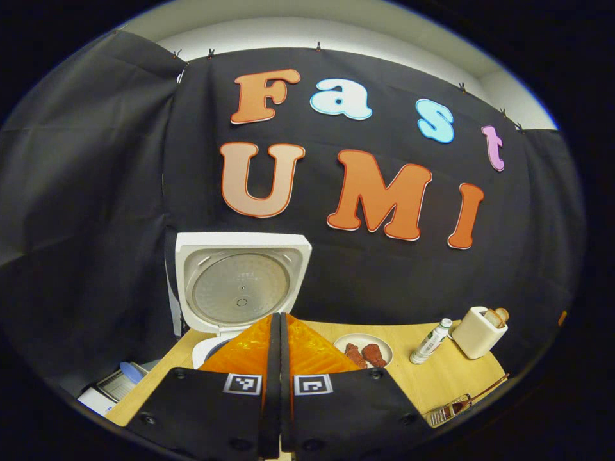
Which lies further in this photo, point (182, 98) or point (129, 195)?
point (182, 98)

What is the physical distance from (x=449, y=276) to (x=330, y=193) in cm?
64.1

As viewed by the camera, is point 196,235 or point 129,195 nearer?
point 196,235

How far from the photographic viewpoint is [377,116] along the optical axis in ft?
2.09

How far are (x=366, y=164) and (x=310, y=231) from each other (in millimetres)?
339

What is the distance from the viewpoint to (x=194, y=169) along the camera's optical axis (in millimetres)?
730

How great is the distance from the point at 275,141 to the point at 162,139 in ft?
1.71

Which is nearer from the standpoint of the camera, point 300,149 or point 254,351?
point 254,351

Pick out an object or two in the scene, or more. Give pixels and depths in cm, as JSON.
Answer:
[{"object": "rice cooker", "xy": [242, 288], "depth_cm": 32.8}]

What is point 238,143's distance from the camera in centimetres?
69.9

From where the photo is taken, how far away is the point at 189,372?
55 millimetres

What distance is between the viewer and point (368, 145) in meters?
0.66

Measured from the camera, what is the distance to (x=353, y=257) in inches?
28.68

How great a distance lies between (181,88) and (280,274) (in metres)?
1.09

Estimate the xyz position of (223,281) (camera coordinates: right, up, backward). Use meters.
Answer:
(-0.133, -0.094, -0.299)

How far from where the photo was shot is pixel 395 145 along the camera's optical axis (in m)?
0.65

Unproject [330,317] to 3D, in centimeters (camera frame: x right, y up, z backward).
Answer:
(10.5, -40.5, -77.8)

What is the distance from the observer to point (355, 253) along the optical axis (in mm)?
726
